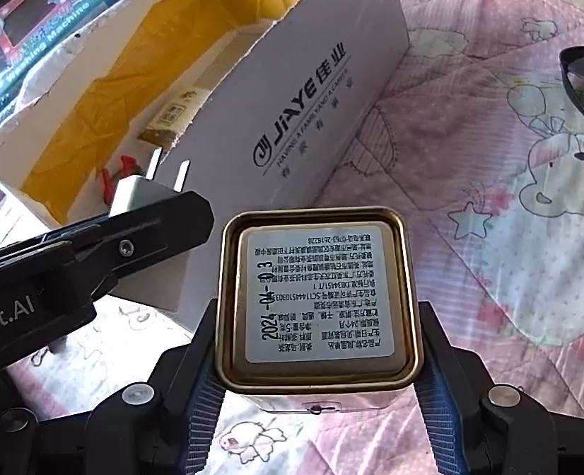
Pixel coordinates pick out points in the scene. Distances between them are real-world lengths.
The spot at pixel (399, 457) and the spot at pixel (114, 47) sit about 15.9in from each other.
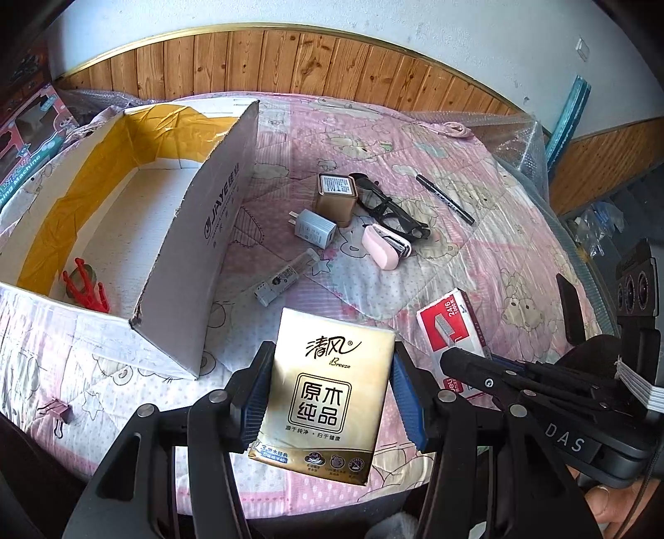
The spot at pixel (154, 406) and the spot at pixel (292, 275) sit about 8.1in from each other.
